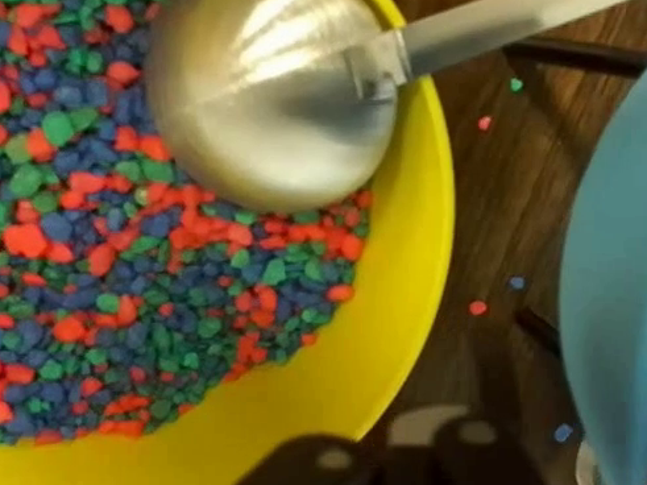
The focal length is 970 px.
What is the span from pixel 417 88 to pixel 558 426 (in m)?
0.17

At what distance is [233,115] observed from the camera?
0.23 meters

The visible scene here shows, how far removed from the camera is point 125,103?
0.832ft

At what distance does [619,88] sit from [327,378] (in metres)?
0.14

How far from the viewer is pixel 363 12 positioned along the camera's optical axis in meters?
0.23

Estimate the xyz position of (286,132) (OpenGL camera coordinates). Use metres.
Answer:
(-0.008, 0.025, -0.228)

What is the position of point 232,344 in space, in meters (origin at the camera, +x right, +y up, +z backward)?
(-0.026, -0.030, -0.287)

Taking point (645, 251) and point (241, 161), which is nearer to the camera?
point (645, 251)

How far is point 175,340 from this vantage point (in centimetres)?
28.9

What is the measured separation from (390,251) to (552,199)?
0.293 ft

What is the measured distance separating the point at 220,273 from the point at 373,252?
4.5cm

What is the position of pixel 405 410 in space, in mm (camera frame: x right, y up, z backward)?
(29, -59, -338)

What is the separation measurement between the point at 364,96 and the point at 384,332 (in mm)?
69

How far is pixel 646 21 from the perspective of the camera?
12.30 inches

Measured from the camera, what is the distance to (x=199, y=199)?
0.27 m

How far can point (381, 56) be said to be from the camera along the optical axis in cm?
22.4

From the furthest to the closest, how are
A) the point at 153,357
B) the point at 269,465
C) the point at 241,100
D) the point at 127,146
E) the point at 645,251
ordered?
the point at 153,357 → the point at 127,146 → the point at 241,100 → the point at 645,251 → the point at 269,465

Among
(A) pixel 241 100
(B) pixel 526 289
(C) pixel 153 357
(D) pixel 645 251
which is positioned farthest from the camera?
(B) pixel 526 289

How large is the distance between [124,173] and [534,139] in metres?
0.14

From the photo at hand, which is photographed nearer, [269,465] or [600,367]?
[269,465]

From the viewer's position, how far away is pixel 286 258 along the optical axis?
26.9 centimetres

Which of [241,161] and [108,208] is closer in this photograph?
[241,161]

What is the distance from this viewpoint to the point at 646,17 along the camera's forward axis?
312 mm
